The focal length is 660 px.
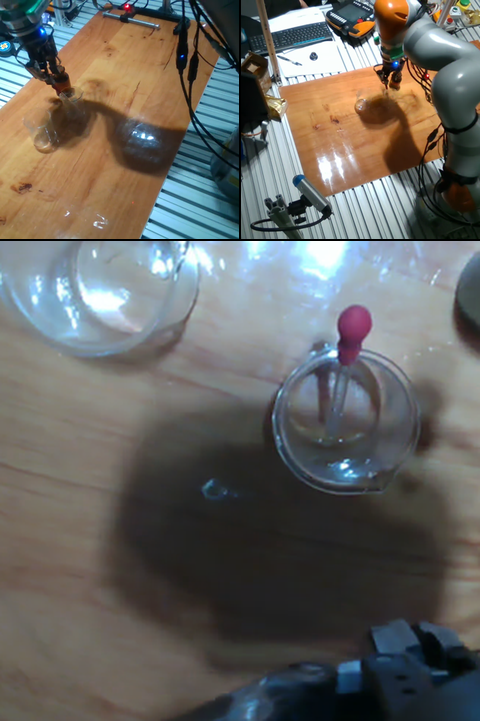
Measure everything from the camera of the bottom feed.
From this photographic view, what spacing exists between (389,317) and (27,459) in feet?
0.77

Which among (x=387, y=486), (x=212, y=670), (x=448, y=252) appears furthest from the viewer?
(x=212, y=670)

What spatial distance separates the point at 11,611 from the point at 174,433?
16.0 cm

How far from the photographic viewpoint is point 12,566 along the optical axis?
437 millimetres

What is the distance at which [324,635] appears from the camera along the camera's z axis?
1.442ft

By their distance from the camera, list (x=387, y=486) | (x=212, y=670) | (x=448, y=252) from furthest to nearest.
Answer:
(x=212, y=670) > (x=387, y=486) > (x=448, y=252)

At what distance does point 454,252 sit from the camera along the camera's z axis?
1.237ft

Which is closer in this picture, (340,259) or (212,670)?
(340,259)

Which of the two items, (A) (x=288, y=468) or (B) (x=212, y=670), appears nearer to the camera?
(A) (x=288, y=468)

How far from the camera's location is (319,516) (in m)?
0.42

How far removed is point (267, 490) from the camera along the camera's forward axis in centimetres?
41.7

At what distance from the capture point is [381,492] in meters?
0.41

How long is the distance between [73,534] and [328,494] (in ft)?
0.54

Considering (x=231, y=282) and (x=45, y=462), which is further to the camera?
(x=45, y=462)

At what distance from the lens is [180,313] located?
1.288ft

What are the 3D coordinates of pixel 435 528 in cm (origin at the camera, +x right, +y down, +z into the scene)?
(12.6, 3.1, 41.9)

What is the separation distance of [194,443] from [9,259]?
5.70 inches

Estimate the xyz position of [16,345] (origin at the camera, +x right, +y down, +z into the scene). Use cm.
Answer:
(-12.9, -7.9, 40.3)

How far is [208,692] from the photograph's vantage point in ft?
1.49

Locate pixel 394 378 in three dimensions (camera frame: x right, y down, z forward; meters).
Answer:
(0.093, -0.062, 0.395)

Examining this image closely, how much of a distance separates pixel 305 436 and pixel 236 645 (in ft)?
0.49

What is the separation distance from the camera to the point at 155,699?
45.6cm
